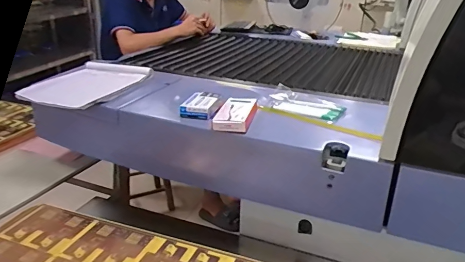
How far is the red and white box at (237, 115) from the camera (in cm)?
92.7
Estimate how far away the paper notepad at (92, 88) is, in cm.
110.0
